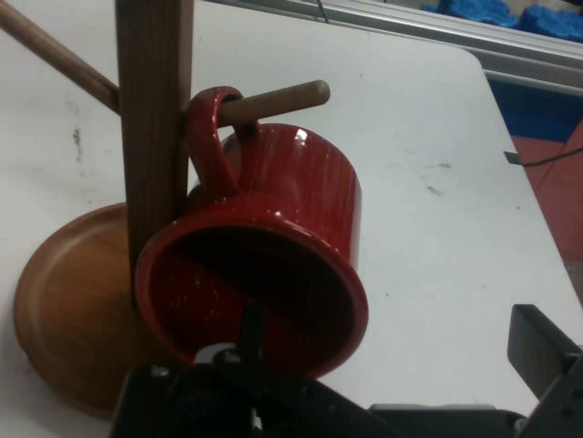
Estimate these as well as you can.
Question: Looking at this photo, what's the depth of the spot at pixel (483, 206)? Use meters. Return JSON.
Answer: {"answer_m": 0.460}

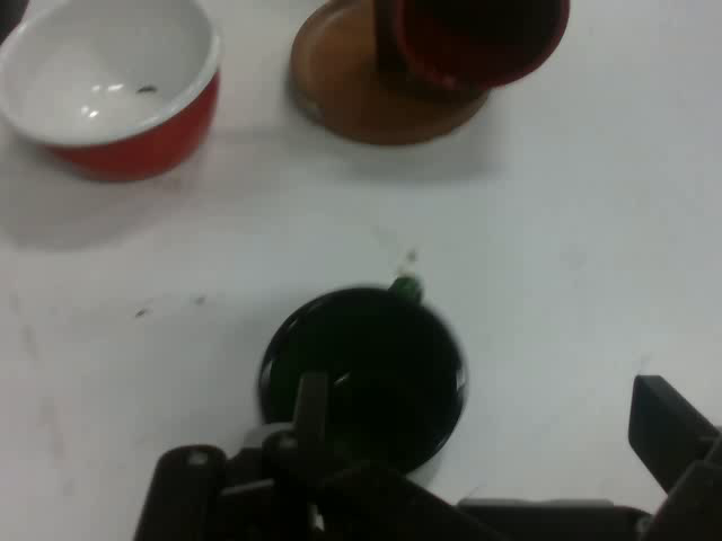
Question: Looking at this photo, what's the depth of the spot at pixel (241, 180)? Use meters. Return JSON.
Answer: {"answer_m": 0.468}

